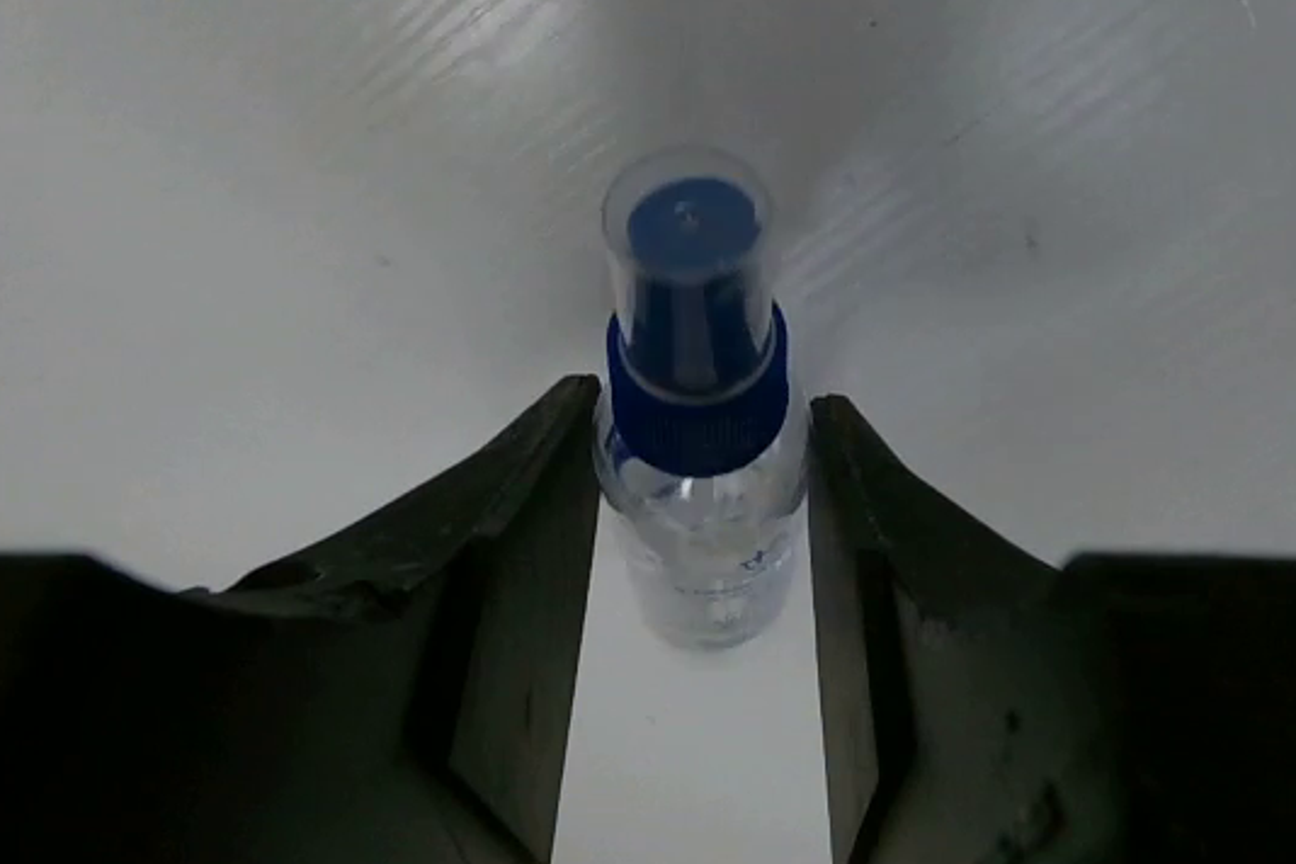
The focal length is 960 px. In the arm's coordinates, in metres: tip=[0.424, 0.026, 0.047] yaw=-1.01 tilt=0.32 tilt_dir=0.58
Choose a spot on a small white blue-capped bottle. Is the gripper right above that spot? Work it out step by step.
Small white blue-capped bottle: at (702, 416)
Going straight down, the gripper lands at: (703, 404)
Error right in the picture ≈ 0.000 m
Error up in the picture ≈ 0.008 m
Picture right, in the arm's axes = (cos(yaw), sin(yaw)) = (cos(-1.01), sin(-1.01)) = (0.532, -0.847)
Picture up, in the arm's axes = (-sin(yaw), cos(yaw)) = (0.847, 0.532)
Move = error right * picture right + error up * picture up = 0.000 * (0.532, -0.847) + 0.008 * (0.847, 0.532) = (0.007, 0.004) m
Target = tip + move = (0.424, 0.026) + (0.007, 0.004) = (0.431, 0.030) m
Length of the move = sqrt(0.007^2 + 0.004^2) = 0.008 m
Lined up (within 0.02 m)? 0.008 < 0.02, so yes
